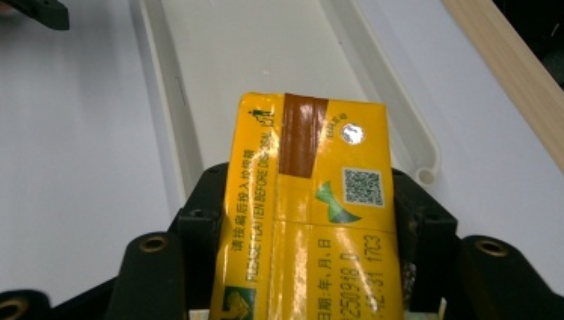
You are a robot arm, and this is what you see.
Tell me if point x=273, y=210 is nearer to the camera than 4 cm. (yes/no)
No.

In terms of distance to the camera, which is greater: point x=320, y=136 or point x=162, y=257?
point x=320, y=136

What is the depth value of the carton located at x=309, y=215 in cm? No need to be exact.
8

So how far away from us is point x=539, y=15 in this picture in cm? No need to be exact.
115

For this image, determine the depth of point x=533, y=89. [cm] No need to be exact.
36

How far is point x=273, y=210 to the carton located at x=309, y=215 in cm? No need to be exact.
1

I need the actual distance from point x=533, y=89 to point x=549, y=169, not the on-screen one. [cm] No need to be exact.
10

